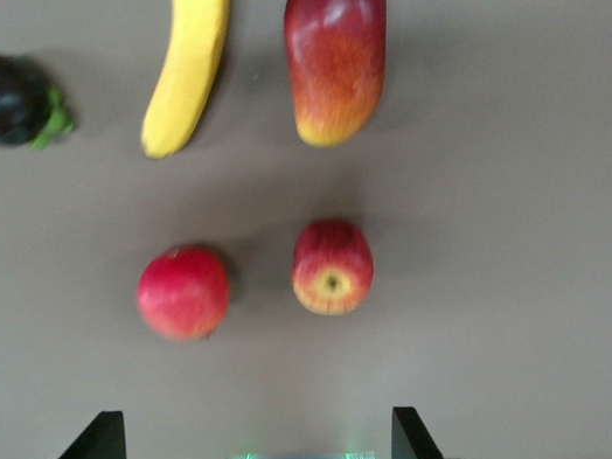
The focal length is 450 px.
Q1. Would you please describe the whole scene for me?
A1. Several fruit-like items are spread out on a plain grey surface, seen from above. There is a yellow banana, a larger red and yellow mango-like fruit, two red apple-like fruits, and a dark purple item with a green stem that looks like an eggplant at the left edge. Two dark gripper fingers can be seen at the bottom of the view.

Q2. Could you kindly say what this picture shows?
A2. The picture shows an assortment of real or imitation fruit and a dark eggplant-like item on a grey surface, viewed from above a gripper.

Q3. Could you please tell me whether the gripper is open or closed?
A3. The gripper is open, with its two dark fingers spread apart.

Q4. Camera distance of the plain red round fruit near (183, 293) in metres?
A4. 0.37

